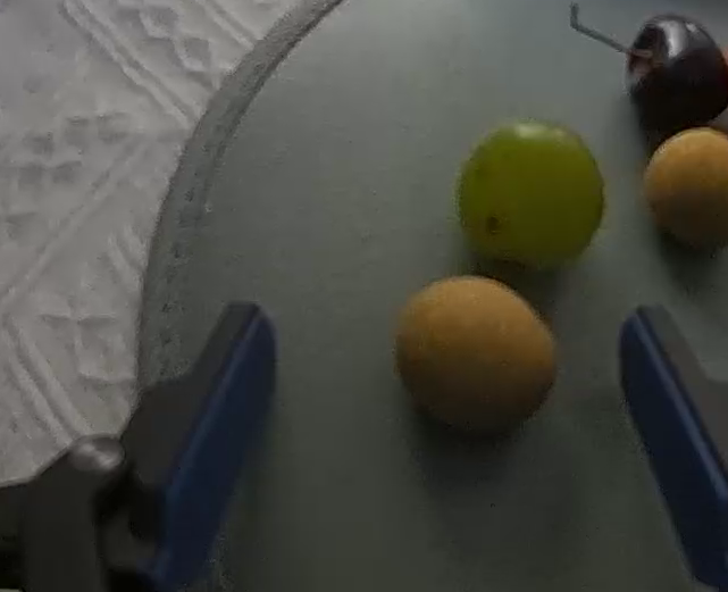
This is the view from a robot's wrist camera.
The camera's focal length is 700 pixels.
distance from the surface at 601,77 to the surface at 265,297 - 102 mm
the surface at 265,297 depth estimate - 139 mm
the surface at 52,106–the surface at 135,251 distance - 52 mm
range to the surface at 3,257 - 144 mm
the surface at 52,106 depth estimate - 163 mm
